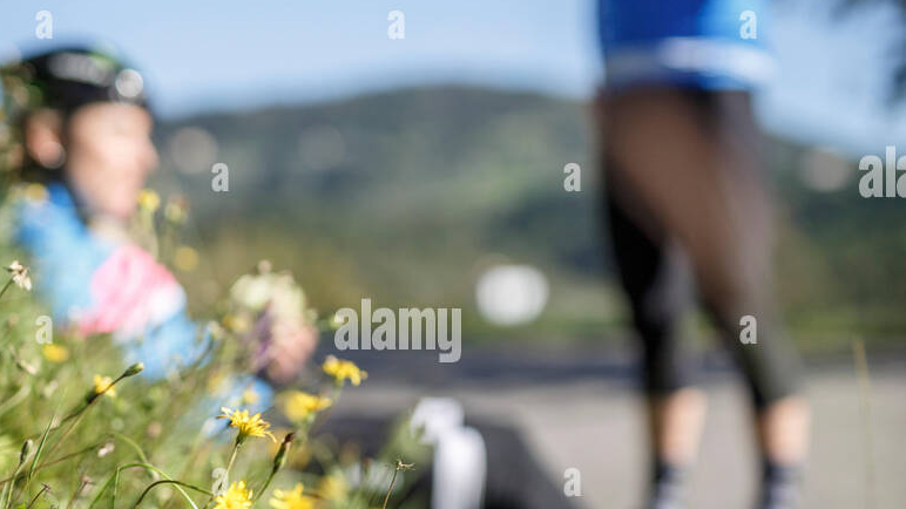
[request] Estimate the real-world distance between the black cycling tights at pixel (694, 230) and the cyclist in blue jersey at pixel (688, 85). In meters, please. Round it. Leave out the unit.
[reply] 0.3
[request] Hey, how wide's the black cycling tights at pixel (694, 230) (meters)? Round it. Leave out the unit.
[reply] 0.3
